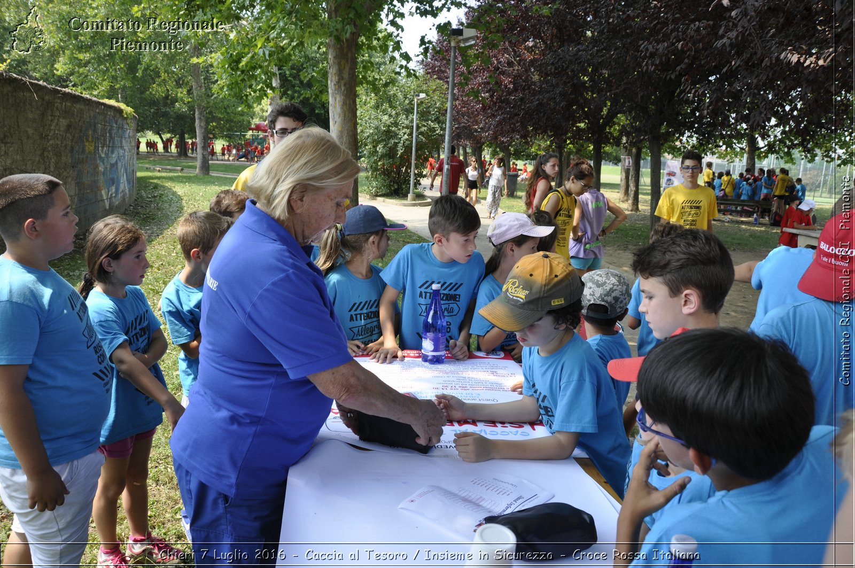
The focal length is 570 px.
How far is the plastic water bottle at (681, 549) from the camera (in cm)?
112.2
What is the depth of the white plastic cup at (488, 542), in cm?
134.4
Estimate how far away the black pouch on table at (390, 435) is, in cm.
210.2
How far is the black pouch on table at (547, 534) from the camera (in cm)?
152.3
